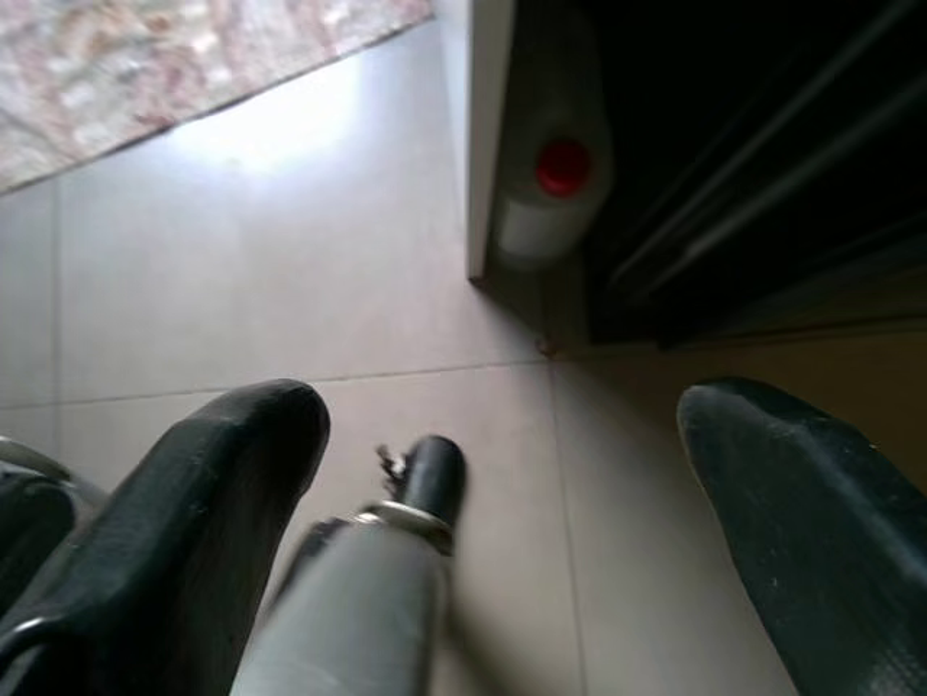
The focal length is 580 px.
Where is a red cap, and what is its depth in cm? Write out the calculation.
Location: (555, 190)
Opposite edges: (542, 187), (583, 146)
Apparent span = sqrt((583 - 542)^2 + (187 - 146)^2) = 58 px
True span ≈ 4.6 cm
Depth = focal length * true span / apparent span = 580 * 4.6 / 58 = 46.0 cm
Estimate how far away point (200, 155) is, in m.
0.735
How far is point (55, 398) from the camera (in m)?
0.715
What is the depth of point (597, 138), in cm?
46.7
